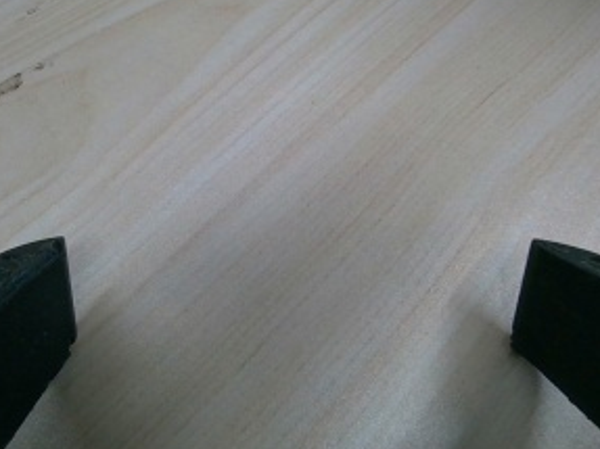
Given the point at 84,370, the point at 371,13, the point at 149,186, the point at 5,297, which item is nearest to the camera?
the point at 5,297

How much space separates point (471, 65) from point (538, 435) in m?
0.10

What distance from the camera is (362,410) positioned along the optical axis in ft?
0.31

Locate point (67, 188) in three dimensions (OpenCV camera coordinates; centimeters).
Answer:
(-6.0, -0.9, 11.1)

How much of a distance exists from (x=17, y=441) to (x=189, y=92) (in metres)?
0.10

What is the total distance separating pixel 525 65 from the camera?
0.471 feet

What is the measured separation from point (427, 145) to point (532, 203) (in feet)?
0.10

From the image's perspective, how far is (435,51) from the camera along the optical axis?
0.14 m

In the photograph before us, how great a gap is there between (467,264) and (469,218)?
0.041 ft

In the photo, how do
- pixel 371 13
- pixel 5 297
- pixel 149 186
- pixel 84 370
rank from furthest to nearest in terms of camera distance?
pixel 371 13 > pixel 149 186 > pixel 84 370 > pixel 5 297

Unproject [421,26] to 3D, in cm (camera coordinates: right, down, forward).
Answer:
(3.8, -6.3, 14.8)

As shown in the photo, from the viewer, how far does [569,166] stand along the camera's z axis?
12.8cm

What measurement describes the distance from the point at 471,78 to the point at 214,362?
0.11 m

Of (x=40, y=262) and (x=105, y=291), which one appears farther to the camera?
(x=105, y=291)

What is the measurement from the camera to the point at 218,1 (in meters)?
0.14

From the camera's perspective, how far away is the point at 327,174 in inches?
4.74

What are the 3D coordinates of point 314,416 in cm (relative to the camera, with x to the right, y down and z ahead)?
(0.3, 4.0, 9.4)

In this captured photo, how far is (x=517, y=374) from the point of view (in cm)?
10.2

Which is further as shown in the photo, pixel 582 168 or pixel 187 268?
pixel 582 168

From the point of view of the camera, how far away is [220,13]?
14.3cm

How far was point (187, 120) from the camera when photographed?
0.12 m

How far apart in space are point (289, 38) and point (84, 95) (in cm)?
6.4

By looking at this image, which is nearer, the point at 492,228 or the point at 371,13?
the point at 492,228
